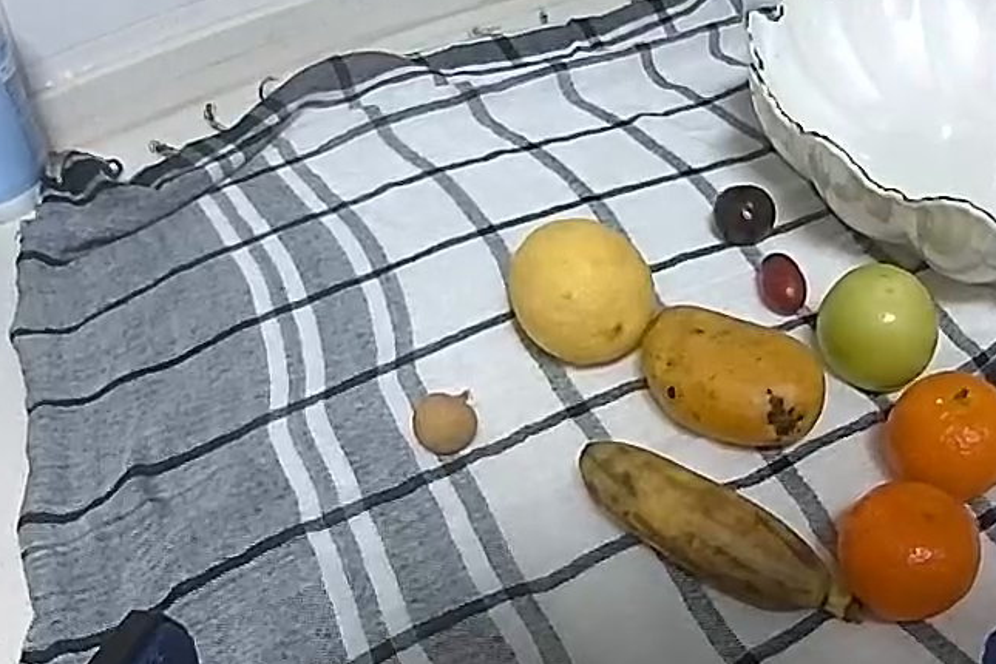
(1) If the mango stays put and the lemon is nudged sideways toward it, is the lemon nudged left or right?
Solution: right
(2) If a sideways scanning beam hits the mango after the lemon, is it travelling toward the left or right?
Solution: right
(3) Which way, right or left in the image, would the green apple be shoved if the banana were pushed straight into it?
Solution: right
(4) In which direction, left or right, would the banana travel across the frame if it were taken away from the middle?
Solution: right
